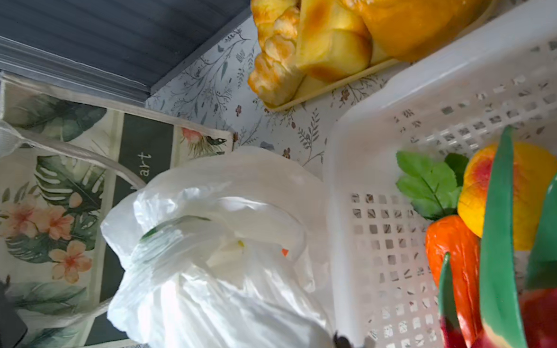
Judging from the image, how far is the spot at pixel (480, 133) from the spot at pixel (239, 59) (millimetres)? 418
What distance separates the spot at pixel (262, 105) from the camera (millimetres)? 472
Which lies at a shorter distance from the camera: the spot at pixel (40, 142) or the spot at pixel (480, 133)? spot at pixel (480, 133)
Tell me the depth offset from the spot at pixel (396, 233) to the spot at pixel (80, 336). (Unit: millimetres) 152
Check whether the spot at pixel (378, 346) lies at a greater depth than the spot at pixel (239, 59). no
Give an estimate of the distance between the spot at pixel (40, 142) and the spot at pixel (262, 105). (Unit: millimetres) 246
